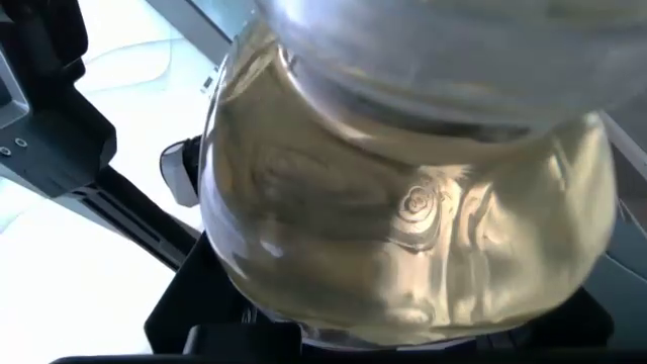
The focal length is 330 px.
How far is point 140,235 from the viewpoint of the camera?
1.157 feet

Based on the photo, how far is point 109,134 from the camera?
307mm

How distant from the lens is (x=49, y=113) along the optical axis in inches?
10.77

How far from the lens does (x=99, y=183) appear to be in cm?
32.0

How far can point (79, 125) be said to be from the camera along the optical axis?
0.290m

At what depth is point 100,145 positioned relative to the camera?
0.991 feet

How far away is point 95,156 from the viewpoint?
0.989 ft

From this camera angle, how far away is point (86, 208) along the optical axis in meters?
0.327
